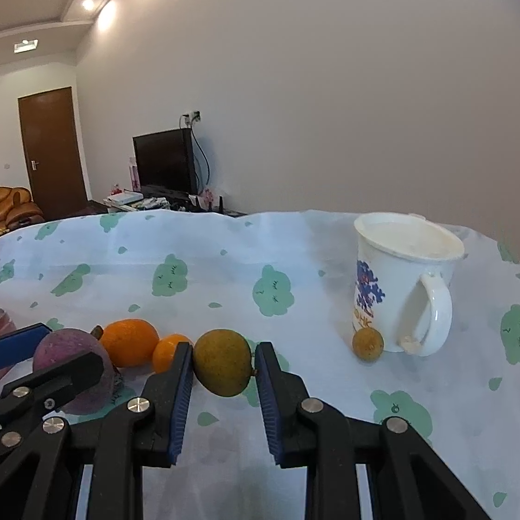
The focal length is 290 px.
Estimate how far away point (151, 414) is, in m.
0.075
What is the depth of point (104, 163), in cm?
312.9
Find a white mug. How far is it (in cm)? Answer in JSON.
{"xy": [404, 283], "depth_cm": 17.4}
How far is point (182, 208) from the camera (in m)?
1.709
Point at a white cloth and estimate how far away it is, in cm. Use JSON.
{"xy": [219, 273], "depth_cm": 32.7}
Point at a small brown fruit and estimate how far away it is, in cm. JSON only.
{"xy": [368, 344], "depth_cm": 19.7}
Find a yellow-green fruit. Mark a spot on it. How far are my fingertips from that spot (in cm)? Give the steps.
Where the fingertips would meet: at (223, 354), depth ≈ 12.9 cm
Yellow-green fruit: at (222, 362), depth ≈ 10.7 cm
Forward = object depth − fingertip depth = 10.7 − 12.9 = -2.2 cm
Right of the fingertips ≈ -0.1 cm
Down from the fingertips ≈ -0.3 cm
Total distance = √(forward² + right² + down²) = √((-2.2)² + (-0.1)² + (-0.3)²) = 2.2 cm
